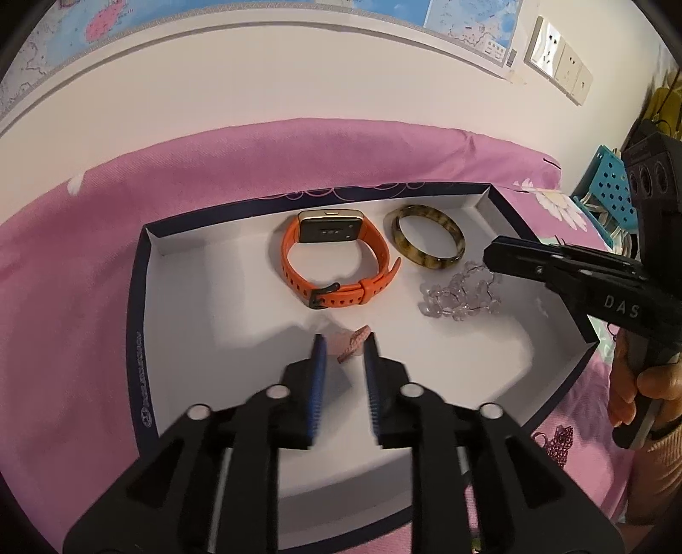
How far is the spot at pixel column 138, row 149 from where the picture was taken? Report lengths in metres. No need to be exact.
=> 0.16m
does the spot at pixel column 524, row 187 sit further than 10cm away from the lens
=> Yep
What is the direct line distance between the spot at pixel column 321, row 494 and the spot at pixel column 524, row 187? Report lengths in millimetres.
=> 438mm
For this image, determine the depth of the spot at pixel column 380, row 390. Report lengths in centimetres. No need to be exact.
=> 8cm
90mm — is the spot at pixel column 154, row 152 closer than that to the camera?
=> Nope
